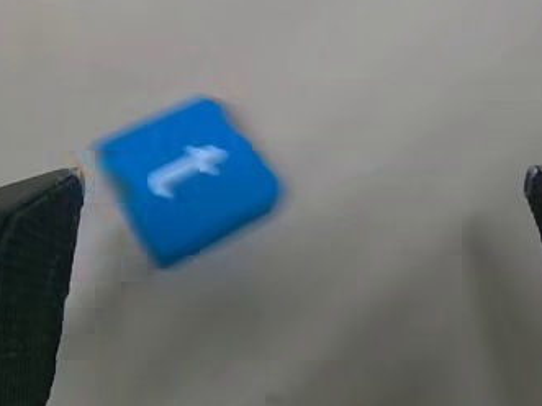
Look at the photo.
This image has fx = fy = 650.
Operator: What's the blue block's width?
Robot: 3.0 cm
